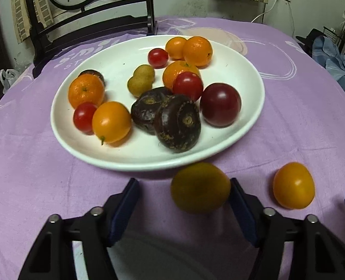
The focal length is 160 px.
Q: How much is the distance from the bright orange fruit at (294,185) to the white oval plate at (247,119), in cm?
A: 6.4 centimetres
Q: I'd like the distance from the camera to the bright orange fruit at (294,185). Give it in cm.
A: 8.8 centimetres
Q: farther from camera: the dull yellow-orange fruit at (199,187) than the white oval plate at (247,119)?
A: No
Q: Let me know the depth of the surface at (282,200). Give it in cm.
A: 9.5 centimetres
Q: So how far away from us is the surface at (252,43) in this picture, in cm?
A: 26.2 centimetres
Q: Depth reading at the surface at (198,59), in cm?
A: 19.8 centimetres
